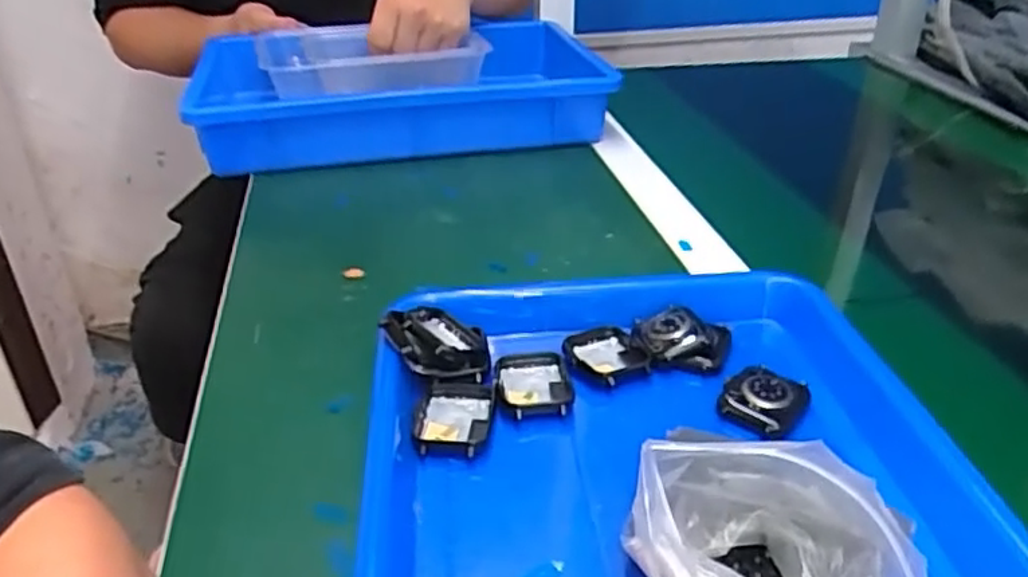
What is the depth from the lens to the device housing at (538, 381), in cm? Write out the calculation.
Edges: (495, 385), (572, 385)
Actual size across the view ≈ 4.0 cm
Size in pixels = 572 - 495 = 77 px
Focal length ≈ 800 px
Distance = focal length × actual size / size in pixels = 800 × 4.0 / 77 = 41.6 cm
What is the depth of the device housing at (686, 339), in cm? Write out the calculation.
Edges: (630, 331), (730, 345)
Actual size across the view ≈ 5.5 cm
Size in pixels = √((730 - 630)² + (345 - 331)²) = 101 px
Distance = focal length × actual size / size in pixels = 800 × 5.5 / 101 = 43.6 cm
